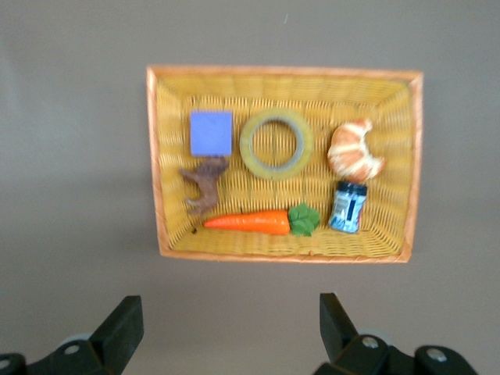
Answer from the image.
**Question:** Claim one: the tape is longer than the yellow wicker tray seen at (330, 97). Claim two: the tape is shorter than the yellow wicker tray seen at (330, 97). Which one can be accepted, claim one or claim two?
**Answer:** claim two

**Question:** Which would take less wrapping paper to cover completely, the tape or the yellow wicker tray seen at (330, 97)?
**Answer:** the tape

